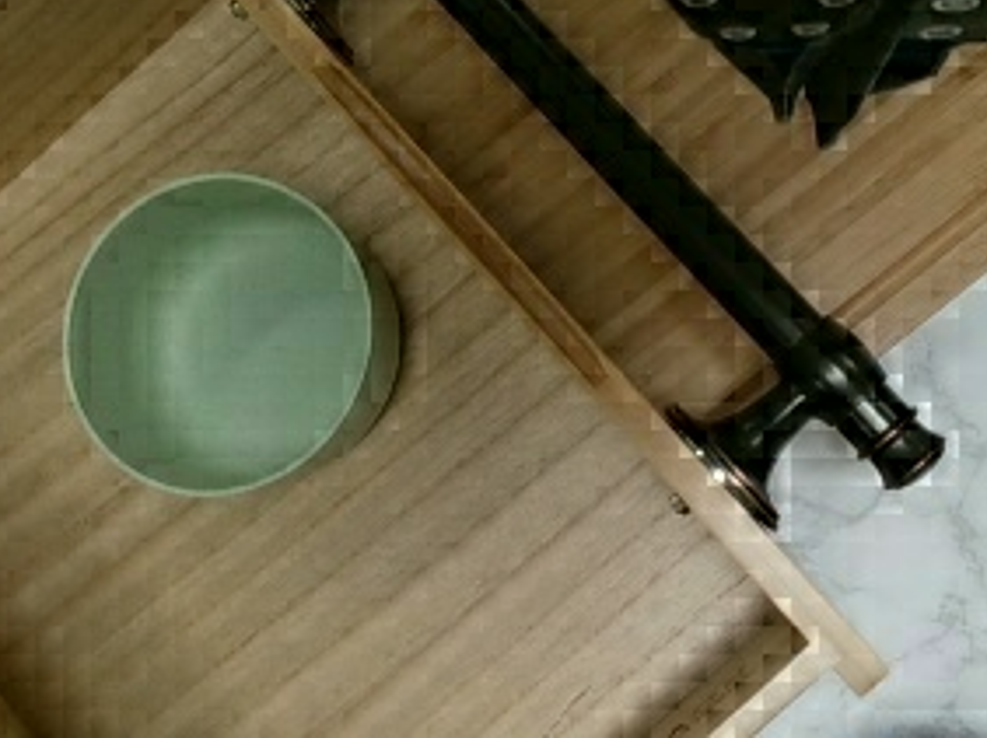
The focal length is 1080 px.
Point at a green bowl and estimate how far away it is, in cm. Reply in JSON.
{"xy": [229, 330], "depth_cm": 42.6}
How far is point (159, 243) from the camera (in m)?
0.406
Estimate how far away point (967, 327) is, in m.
0.435
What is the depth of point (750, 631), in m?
0.396
